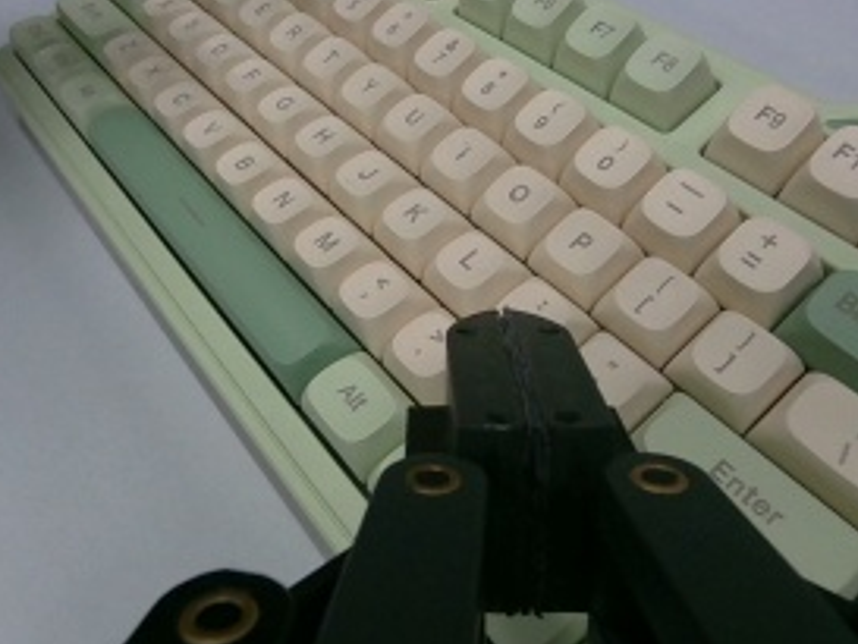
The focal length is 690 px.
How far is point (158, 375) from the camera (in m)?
0.18
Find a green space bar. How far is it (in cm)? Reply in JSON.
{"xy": [297, 340], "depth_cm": 14.4}
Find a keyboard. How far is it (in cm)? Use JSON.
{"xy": [381, 142], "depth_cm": 17.4}
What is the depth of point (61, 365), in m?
0.19
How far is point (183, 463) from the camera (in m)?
0.17
